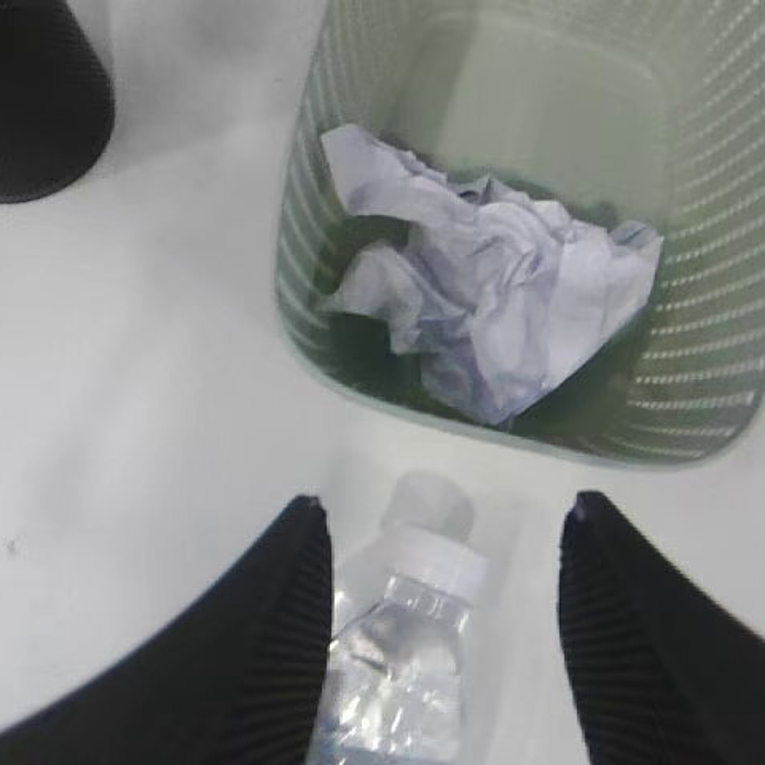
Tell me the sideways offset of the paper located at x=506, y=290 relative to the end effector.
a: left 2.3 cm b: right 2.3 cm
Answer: b
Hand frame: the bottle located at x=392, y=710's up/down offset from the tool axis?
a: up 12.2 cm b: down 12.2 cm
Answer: b
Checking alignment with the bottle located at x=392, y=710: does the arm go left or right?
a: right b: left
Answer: b
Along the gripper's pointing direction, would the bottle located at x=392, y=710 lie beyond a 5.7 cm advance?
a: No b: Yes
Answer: b
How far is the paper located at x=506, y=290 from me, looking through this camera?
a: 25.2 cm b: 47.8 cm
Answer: a
